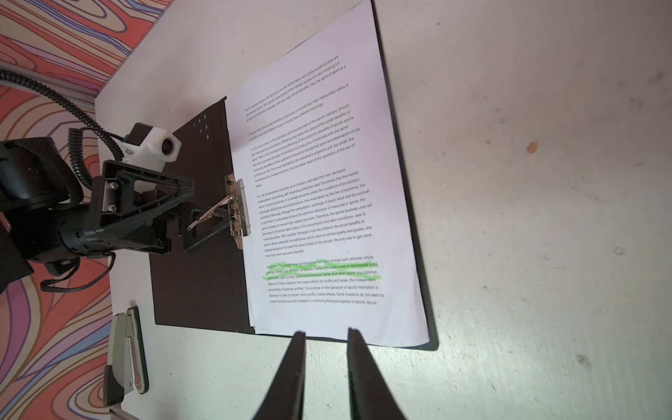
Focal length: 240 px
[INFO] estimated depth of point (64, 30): 46.2 cm.
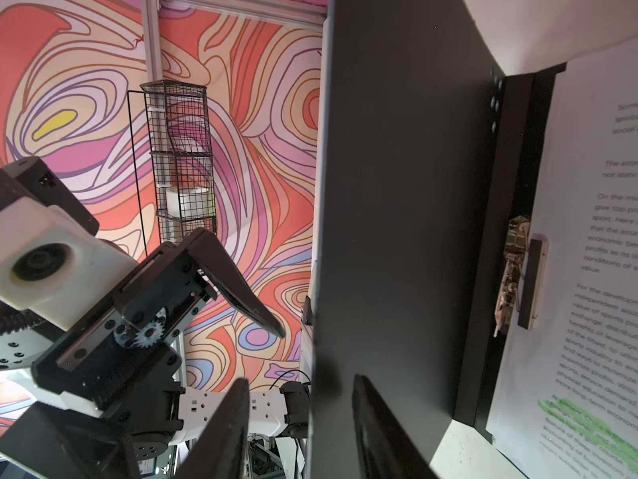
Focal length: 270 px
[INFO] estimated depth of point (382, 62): 8.4 cm.
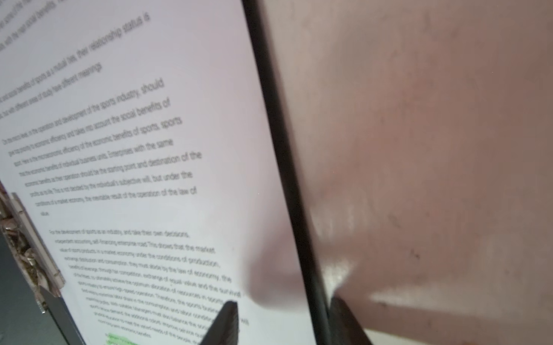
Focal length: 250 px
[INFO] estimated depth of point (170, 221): 11.6 cm.
